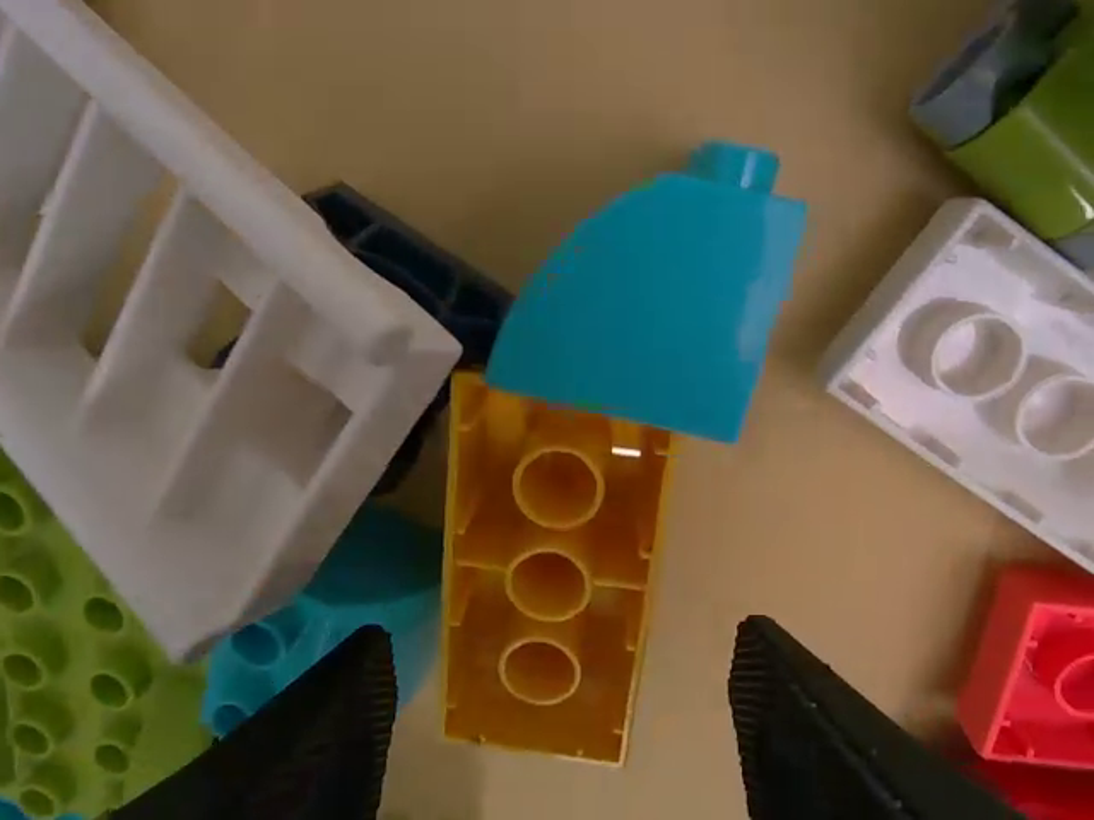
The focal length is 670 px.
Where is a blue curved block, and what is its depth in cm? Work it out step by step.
Pixel: (650, 306)
Opposite edges: (617, 417), (678, 173)
Apparent size = sqrt((678 - 617)^2 + (417 - 173)^2) = 252 px
Real size ≈ 2.8 cm
Depth = focal length * real size / apparent size = 670 * 2.8 / 252 = 7.4 cm
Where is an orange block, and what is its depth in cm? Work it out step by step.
Pixel: (547, 585)
Opposite edges: (447, 556), (652, 581)
Apparent size = sqrt((652 - 447)^2 + (581 - 556)^2) = 207 px
Real size ≈ 3.1 cm
Depth = focal length * real size / apparent size = 670 * 3.1 / 207 = 10.0 cm
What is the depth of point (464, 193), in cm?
10.8
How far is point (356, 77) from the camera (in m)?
0.10
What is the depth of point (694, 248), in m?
0.07
